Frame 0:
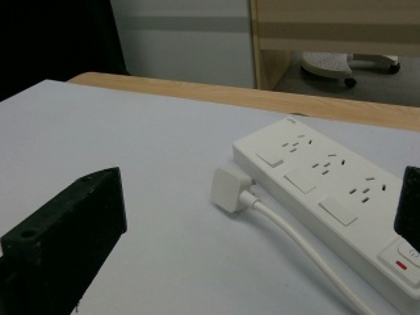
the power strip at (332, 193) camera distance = 0.24 meters
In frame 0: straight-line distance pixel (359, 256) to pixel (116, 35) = 1.65 meters
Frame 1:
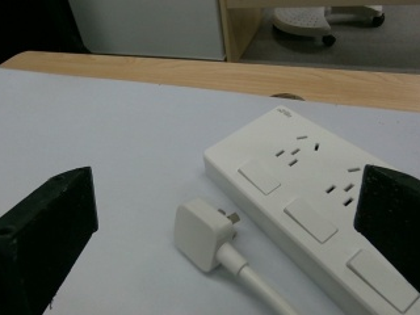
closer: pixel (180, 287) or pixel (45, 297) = Pixel (45, 297)
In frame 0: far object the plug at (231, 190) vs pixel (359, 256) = The plug at (231, 190)
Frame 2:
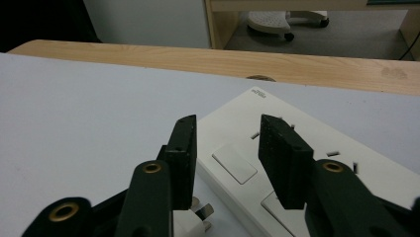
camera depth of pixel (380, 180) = 0.12 meters
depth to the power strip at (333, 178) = 0.06 meters
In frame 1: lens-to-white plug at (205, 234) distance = 0.17 meters
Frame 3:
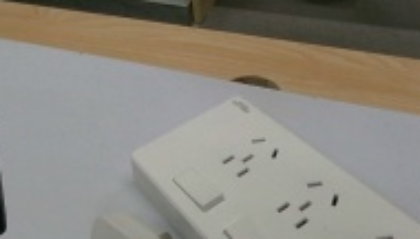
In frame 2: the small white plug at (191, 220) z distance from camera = 0.11 meters
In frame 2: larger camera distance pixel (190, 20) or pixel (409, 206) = Pixel (190, 20)
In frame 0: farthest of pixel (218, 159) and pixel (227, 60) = Pixel (227, 60)
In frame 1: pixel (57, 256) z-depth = 0.07 meters
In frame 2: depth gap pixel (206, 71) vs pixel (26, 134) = 0.08 meters
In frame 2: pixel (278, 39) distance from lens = 1.63 meters
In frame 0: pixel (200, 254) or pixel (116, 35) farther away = Pixel (116, 35)
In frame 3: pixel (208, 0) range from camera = 1.69 meters
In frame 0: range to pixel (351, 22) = 1.21 meters
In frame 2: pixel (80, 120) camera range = 0.23 meters
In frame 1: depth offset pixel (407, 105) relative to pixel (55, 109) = -0.06 meters
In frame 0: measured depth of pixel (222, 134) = 0.38 meters
